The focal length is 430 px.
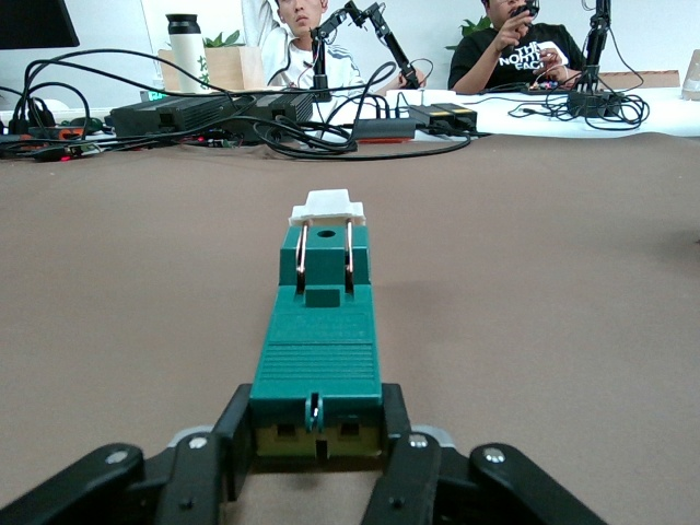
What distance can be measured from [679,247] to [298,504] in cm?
29.9

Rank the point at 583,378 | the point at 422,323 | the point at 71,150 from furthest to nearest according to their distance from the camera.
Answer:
the point at 71,150 → the point at 422,323 → the point at 583,378

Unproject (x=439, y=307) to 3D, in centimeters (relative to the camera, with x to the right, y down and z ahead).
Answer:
(4.7, 2.2, 23.3)

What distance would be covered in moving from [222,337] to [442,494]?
0.144m

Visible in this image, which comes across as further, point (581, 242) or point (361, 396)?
point (581, 242)

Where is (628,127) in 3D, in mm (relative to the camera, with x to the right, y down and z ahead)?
(444, -225, 677)

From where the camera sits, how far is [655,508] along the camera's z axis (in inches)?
5.12

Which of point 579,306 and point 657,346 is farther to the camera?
point 579,306

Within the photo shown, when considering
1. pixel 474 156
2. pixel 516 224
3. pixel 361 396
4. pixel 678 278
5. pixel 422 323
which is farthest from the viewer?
pixel 474 156

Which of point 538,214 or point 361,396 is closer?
point 361,396

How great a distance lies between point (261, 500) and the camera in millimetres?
137

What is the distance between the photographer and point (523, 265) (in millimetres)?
274

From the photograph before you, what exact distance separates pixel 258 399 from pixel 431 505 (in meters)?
0.068

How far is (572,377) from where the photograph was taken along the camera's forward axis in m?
0.181

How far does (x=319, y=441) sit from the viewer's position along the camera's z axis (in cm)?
14.3

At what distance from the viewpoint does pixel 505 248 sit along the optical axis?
0.972 ft

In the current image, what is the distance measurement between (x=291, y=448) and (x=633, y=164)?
0.504m

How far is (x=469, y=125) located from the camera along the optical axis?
2.277 feet

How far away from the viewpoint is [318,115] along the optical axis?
2.852 ft

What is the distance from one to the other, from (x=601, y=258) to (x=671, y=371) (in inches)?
4.35

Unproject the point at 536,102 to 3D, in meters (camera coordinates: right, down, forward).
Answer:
(0.413, -0.371, 0.948)

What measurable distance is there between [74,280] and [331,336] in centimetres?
21.2

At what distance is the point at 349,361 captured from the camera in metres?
0.149
